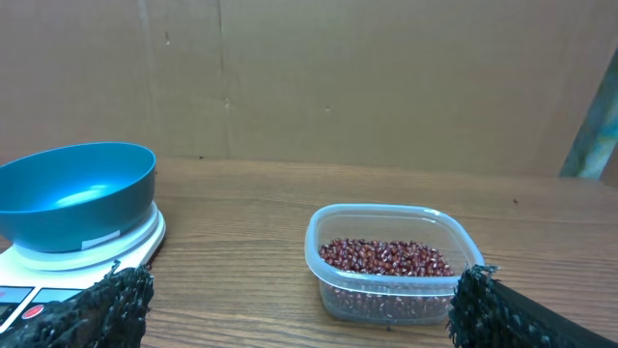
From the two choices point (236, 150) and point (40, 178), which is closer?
point (40, 178)

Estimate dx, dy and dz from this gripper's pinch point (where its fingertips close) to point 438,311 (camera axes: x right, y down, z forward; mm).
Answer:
(116, 87, 178)

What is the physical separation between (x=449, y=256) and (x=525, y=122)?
39.6 centimetres

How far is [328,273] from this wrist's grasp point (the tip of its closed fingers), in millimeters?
172

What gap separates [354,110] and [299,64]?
0.13 meters

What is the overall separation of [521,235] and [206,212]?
44.8 cm

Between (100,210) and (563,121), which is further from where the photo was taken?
(563,121)

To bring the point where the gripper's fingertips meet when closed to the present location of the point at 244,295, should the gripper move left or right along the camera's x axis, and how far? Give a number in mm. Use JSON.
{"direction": "left", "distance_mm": 64}

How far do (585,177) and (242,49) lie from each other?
69.4cm

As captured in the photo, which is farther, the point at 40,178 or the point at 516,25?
the point at 516,25

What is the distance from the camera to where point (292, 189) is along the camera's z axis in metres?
0.53

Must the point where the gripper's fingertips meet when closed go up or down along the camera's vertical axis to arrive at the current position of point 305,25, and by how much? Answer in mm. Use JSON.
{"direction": "up", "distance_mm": 280}

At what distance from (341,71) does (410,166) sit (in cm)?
23.1

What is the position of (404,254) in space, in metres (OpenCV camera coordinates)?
(0.102, 0.085, 0.325)

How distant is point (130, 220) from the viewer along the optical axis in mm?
337

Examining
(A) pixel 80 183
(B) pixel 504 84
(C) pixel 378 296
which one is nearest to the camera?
(C) pixel 378 296

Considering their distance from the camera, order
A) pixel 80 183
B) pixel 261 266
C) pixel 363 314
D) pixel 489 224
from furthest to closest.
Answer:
1. pixel 489 224
2. pixel 80 183
3. pixel 261 266
4. pixel 363 314

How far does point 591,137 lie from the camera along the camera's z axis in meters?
0.57

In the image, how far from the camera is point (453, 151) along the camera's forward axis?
0.60 meters

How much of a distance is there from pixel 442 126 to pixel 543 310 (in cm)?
56.3

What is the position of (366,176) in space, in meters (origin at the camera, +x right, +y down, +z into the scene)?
(0.112, 0.007, 0.585)

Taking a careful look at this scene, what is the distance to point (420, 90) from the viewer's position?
0.56m

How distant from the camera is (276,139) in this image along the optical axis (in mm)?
614

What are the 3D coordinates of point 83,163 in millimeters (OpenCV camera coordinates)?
(-289, -11, 404)

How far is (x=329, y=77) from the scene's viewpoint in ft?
1.83

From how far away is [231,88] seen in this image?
1.897 feet

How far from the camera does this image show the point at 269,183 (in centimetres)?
55.0
